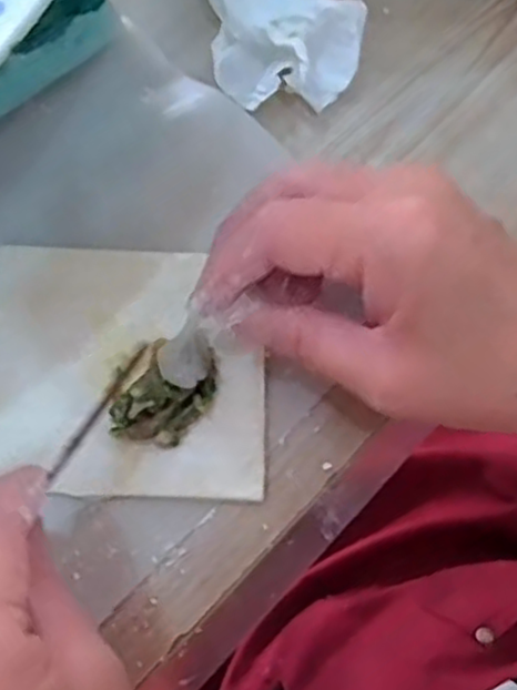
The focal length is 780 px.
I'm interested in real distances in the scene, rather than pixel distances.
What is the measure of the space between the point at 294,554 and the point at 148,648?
2.36 inches

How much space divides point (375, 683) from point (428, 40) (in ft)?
0.982

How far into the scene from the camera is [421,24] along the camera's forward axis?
33.2 centimetres

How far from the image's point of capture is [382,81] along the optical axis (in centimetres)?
32.5

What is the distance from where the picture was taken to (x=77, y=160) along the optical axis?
1.021 feet

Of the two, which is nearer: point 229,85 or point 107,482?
point 107,482

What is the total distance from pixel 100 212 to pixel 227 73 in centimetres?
7.7

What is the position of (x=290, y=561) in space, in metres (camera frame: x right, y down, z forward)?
(0.011, 0.077, 0.273)

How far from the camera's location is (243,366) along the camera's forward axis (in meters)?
0.283

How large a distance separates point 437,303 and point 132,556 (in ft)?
0.449

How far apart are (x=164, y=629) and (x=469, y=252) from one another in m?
0.159

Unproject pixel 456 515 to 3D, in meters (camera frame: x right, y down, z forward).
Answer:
(0.122, 0.105, 0.472)

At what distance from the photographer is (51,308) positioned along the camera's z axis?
0.290m

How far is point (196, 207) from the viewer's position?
304 millimetres

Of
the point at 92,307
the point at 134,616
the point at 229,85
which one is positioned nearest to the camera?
the point at 134,616

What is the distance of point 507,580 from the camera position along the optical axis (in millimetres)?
401

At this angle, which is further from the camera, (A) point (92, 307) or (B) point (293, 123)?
(B) point (293, 123)

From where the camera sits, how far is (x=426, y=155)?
315mm

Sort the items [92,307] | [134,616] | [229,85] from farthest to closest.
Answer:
[229,85] > [92,307] > [134,616]

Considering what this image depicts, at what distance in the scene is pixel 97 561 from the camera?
26.7 cm

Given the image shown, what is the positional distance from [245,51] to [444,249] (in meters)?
0.147

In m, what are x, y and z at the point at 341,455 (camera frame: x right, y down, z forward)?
(0.030, 0.040, 0.280)

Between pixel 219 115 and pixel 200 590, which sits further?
pixel 219 115
